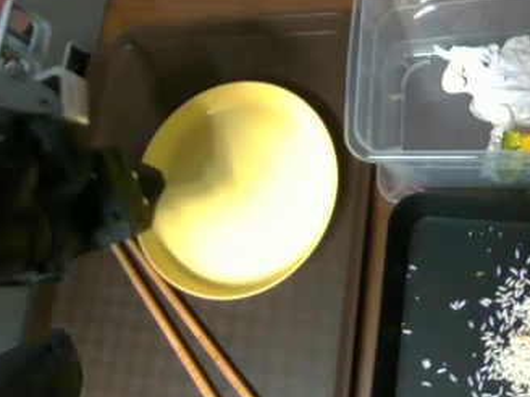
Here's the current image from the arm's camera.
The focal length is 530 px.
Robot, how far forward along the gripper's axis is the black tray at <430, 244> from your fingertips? 270 millimetres
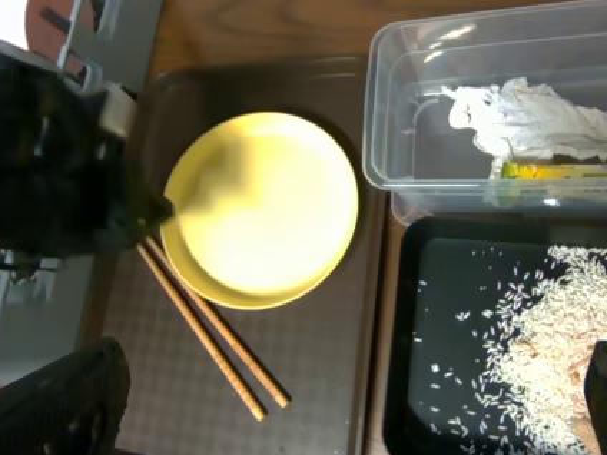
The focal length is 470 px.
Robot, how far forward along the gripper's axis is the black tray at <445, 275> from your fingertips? 261 millimetres
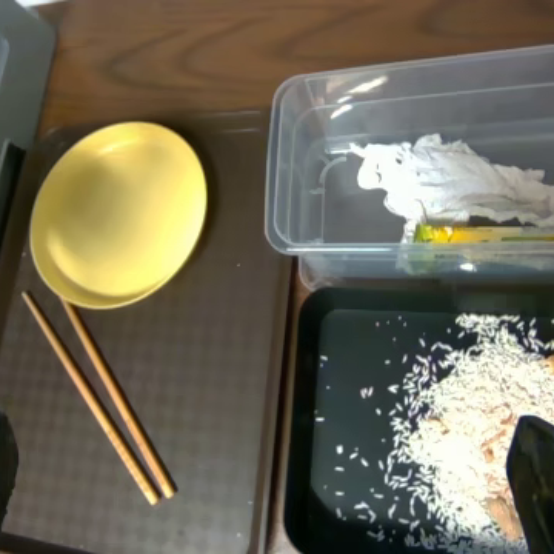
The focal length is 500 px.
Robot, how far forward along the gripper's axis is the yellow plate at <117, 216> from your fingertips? 391 millimetres
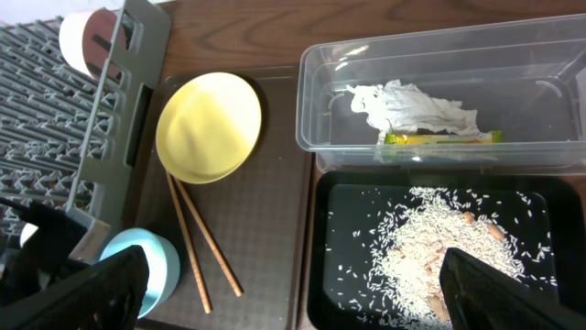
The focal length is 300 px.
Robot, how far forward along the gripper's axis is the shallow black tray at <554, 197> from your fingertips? 211 millimetres
